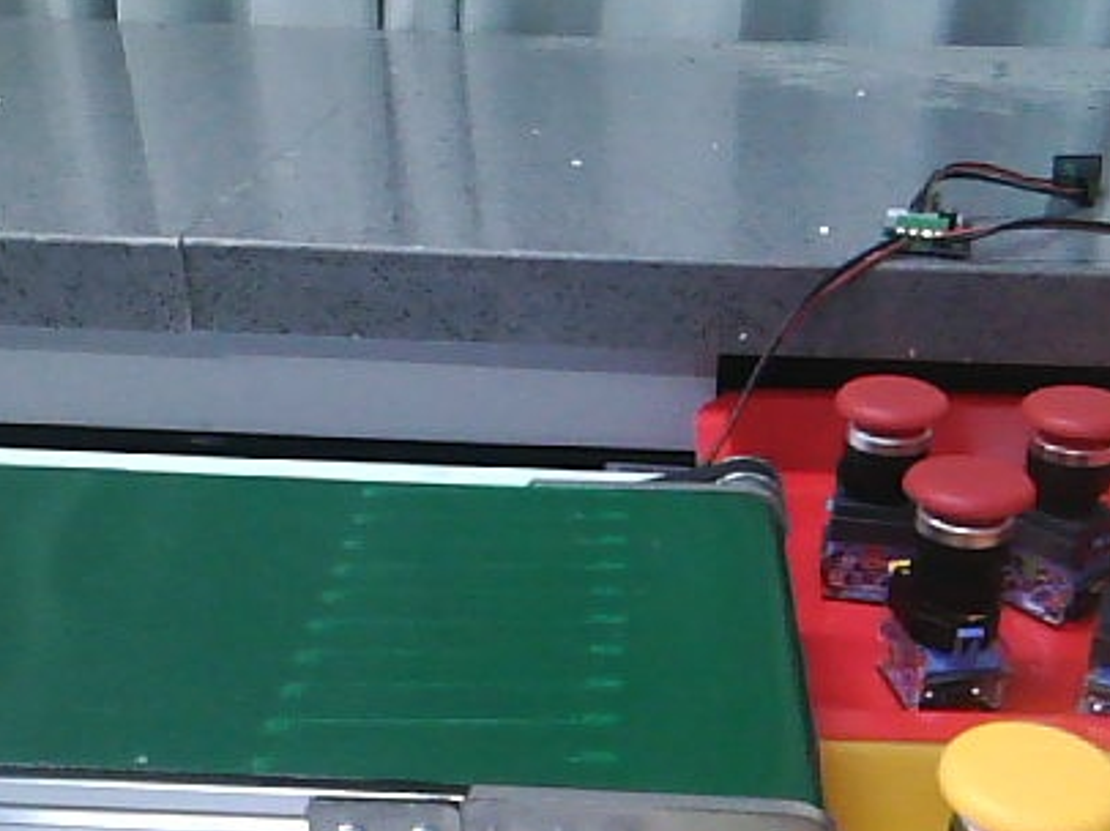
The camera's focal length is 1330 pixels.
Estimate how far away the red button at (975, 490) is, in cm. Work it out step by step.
Actual size: about 3.6 cm
Edge pixels: (906, 490), (1032, 490)
Apparent size = 1032 - 906 = 126 px
Depth = focal length * actual size / apparent size = 1330 * 3.6 / 126 = 38.0 cm
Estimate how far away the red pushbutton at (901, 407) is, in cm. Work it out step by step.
Actual size: about 3.6 cm
Edge pixels: (837, 407), (947, 407)
Apparent size = 947 - 837 = 110 px
Depth = focal length * actual size / apparent size = 1330 * 3.6 / 110 = 43.5 cm
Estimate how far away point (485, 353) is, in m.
0.580
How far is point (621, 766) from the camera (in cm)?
29.7
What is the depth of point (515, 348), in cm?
57.5
